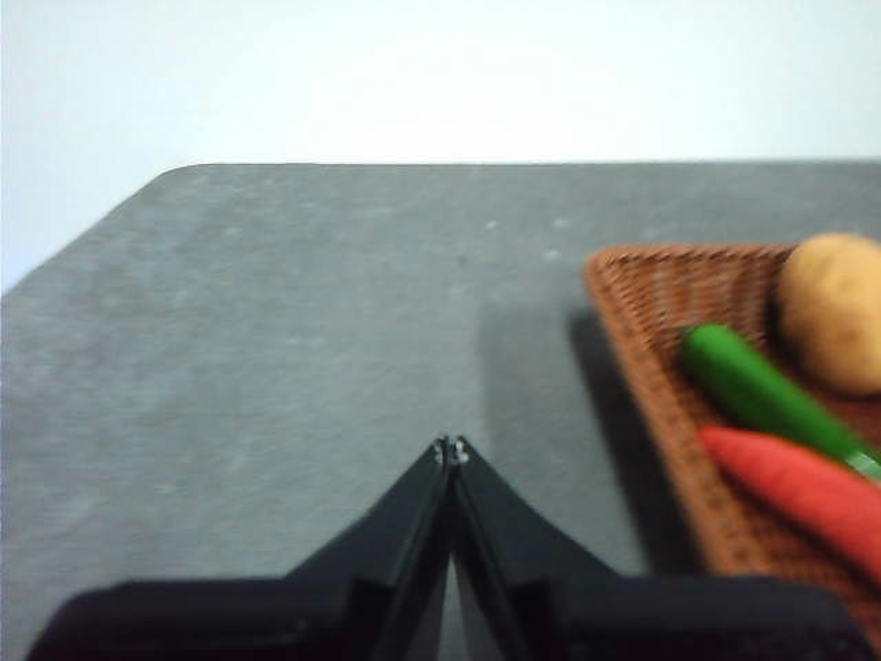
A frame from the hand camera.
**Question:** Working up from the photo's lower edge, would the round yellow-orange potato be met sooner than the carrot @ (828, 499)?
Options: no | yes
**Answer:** no

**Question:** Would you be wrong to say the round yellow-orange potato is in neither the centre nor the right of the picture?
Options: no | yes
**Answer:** yes

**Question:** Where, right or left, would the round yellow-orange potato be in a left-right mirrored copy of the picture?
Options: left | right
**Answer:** left

